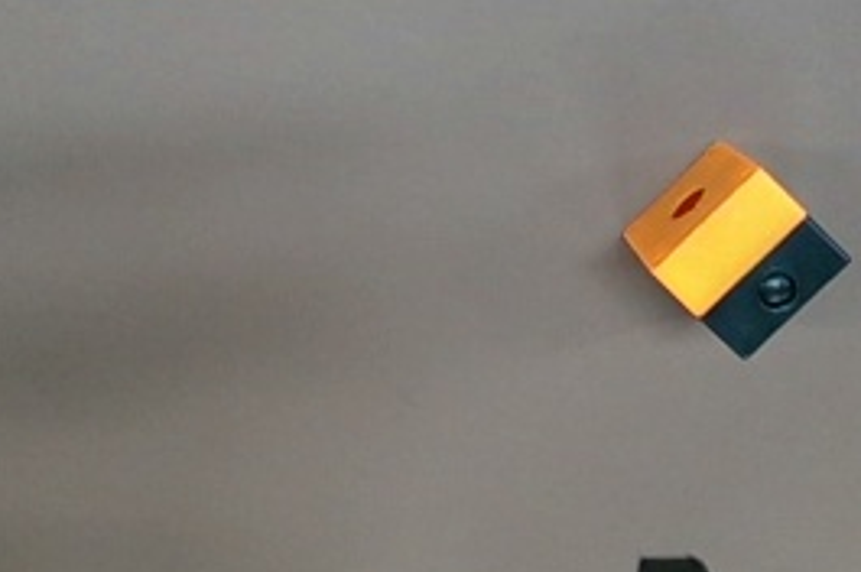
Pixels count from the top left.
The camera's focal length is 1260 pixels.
the orange block - width ... 0.072 metres
the orange block depth from viewpoint ... 0.597 metres
